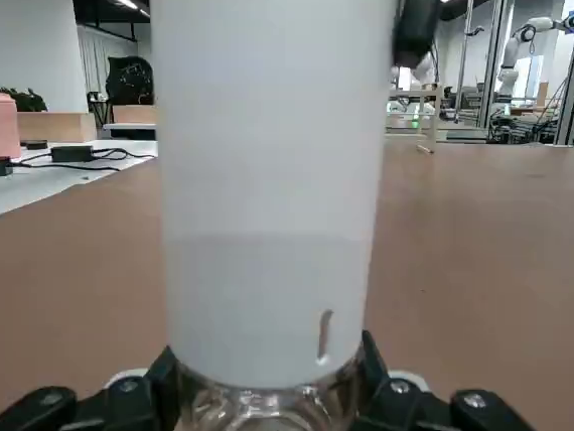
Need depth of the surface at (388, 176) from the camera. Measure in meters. I'd estimate 0.723 m.
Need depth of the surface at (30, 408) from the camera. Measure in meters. I'd estimate 0.096 m.
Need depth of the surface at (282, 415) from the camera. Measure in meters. I'd estimate 0.111 m.
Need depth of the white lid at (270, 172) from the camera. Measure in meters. I'd estimate 0.090 m.
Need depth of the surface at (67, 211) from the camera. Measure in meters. I'd estimate 0.500 m.
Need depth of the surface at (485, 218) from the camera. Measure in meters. I'd estimate 0.474 m.
